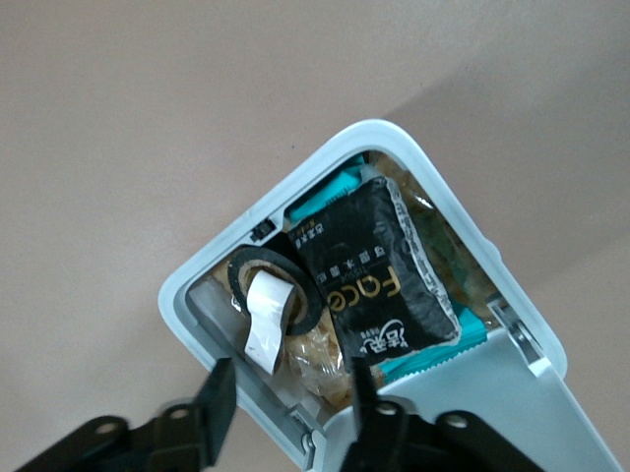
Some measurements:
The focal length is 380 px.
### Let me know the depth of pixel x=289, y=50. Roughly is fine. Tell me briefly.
About 256 mm from the camera.

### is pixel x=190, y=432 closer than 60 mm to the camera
no

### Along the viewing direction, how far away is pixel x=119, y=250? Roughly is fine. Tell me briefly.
331 mm or so.

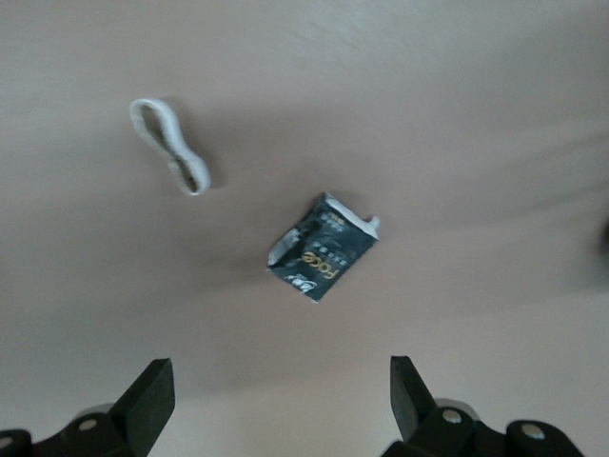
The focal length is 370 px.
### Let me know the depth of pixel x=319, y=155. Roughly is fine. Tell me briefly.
About 281 mm from the camera.

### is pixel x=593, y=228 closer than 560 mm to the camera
yes

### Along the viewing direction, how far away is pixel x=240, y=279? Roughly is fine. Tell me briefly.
322 mm or so.

